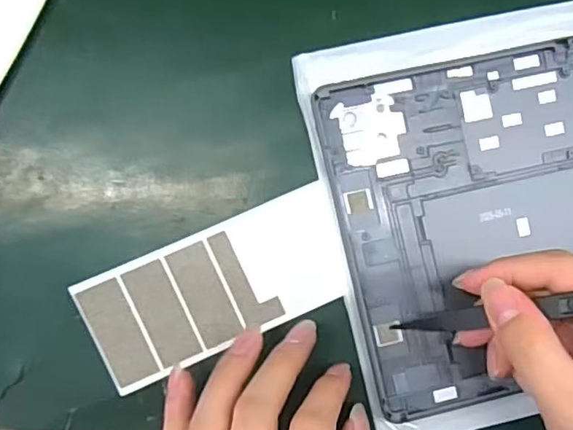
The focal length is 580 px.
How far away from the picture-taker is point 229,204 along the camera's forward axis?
295 millimetres

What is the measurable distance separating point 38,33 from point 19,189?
2.94 inches

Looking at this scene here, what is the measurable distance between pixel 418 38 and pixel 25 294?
0.225 metres

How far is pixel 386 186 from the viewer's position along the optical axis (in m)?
0.283

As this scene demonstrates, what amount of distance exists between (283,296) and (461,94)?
0.134 meters

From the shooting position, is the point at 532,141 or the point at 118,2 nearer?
the point at 532,141

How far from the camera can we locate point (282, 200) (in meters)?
0.290

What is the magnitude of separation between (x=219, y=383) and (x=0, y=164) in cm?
14.9

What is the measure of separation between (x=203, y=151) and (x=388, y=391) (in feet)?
0.488

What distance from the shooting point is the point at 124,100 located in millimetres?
305

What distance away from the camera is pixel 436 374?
0.274 meters

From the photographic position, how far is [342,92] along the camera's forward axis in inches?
11.22

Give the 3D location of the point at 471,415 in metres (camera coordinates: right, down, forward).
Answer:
(0.093, 0.101, 0.273)

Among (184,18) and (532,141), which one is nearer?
(532,141)

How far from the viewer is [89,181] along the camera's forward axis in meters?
0.303

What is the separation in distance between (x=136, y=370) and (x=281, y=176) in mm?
116

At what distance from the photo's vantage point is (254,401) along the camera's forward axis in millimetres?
239

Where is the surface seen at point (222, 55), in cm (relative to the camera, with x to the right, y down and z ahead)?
(-2.8, -7.7, 30.2)

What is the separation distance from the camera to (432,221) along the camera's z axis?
11.04 inches

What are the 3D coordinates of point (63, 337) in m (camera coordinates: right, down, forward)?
(-0.101, 0.059, 0.295)
